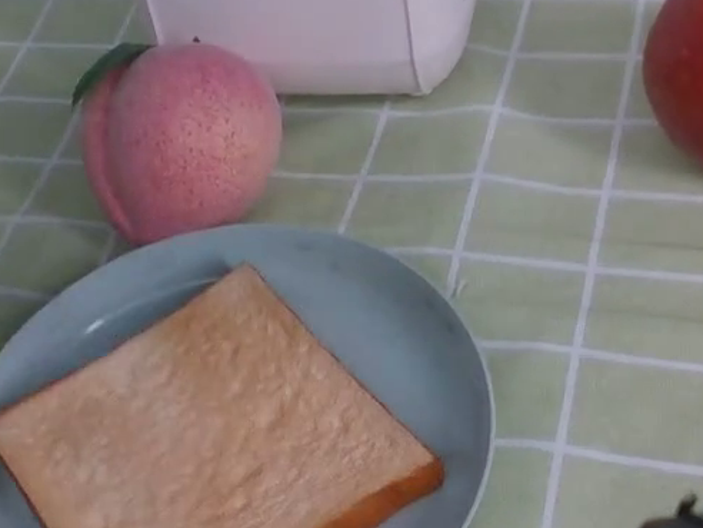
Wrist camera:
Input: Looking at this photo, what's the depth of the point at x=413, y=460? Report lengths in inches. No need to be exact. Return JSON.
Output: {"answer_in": 16}
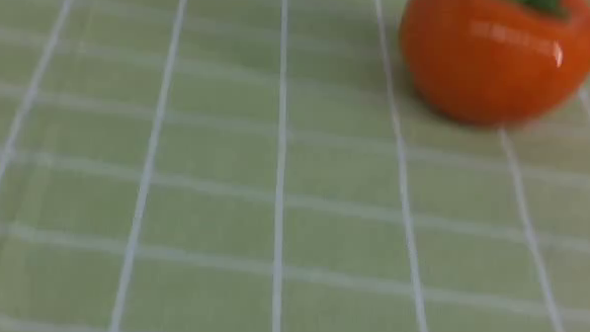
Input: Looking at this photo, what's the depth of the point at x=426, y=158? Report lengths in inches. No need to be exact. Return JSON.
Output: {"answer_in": 15}
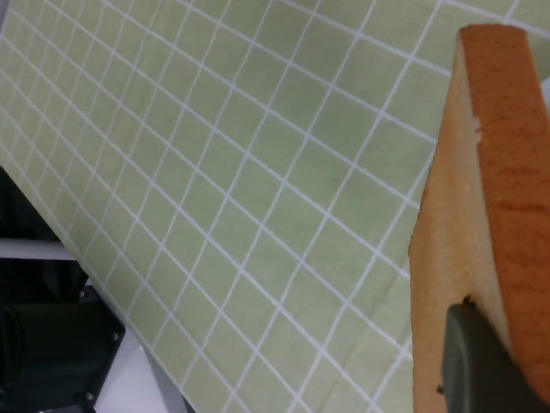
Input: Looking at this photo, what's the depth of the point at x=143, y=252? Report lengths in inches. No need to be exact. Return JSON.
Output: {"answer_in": 21}
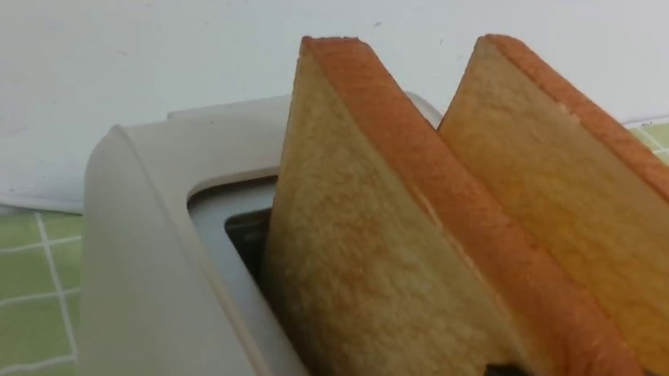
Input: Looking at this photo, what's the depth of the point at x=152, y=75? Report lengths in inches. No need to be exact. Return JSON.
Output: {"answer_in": 14}
